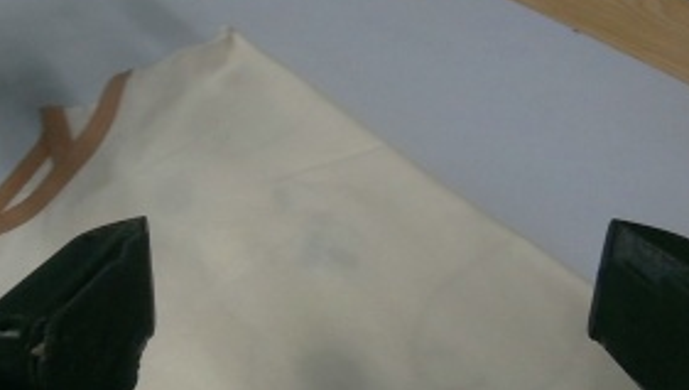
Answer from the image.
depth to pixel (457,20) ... 12.1 in
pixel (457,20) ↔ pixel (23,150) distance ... 9.6 in
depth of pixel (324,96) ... 10.8 in
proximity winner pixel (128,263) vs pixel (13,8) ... pixel (128,263)
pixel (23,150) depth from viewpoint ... 10.5 in
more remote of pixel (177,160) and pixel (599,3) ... pixel (599,3)
